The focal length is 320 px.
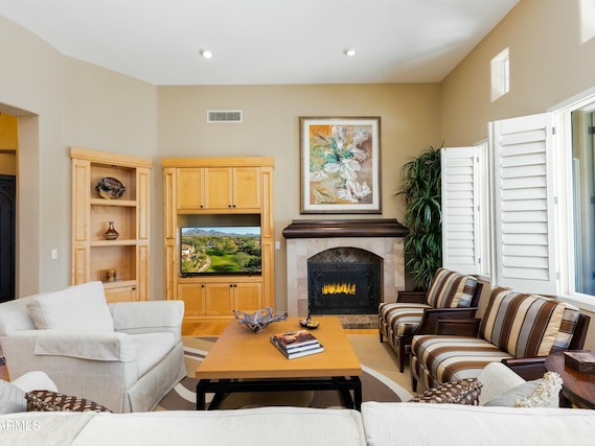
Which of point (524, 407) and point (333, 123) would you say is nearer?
point (524, 407)

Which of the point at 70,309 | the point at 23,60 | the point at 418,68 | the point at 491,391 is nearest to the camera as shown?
the point at 491,391

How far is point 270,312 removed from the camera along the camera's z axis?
9.29 feet

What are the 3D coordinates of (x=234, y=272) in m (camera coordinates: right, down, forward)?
(-0.93, 0.73, 4.74)

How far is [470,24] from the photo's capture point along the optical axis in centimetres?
348

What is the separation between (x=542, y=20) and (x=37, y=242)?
5605 mm

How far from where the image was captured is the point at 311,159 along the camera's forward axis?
4.87 m

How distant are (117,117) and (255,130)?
1953 mm

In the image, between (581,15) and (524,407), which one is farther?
(581,15)

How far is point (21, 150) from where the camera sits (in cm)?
375

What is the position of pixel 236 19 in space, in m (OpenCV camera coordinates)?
(-0.64, -2.14, 3.37)

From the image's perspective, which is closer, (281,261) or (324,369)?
(324,369)

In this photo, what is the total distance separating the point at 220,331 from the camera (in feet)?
13.7

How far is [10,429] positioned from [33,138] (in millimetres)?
4074

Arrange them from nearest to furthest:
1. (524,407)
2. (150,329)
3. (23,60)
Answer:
(524,407)
(150,329)
(23,60)

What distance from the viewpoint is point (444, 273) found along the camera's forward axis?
3391mm

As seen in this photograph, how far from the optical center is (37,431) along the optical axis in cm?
76

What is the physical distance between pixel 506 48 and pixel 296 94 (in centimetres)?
271

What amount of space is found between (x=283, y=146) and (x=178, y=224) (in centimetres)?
197

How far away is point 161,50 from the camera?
3.97 metres

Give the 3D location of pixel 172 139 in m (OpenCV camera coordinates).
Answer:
(-1.93, -1.29, 4.94)

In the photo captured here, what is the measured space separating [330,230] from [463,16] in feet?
9.37

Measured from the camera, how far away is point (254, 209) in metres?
4.64
